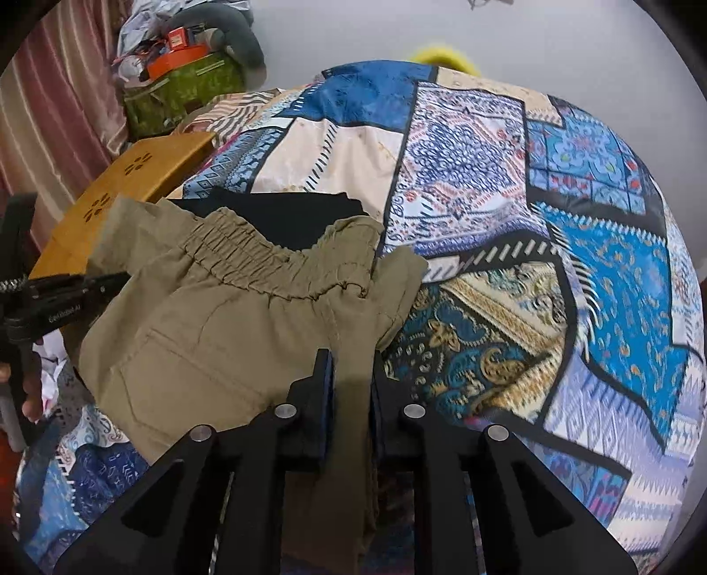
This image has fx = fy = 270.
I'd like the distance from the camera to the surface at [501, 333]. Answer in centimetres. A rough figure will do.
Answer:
about 14 cm
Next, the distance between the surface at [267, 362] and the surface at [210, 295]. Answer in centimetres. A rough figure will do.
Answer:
about 7 cm
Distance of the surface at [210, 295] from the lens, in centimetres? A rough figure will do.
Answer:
about 17 cm
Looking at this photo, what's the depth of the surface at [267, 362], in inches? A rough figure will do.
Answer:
about 5 in
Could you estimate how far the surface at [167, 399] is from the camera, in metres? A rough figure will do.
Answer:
about 0.12 m
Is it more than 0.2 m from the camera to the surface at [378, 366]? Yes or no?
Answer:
no
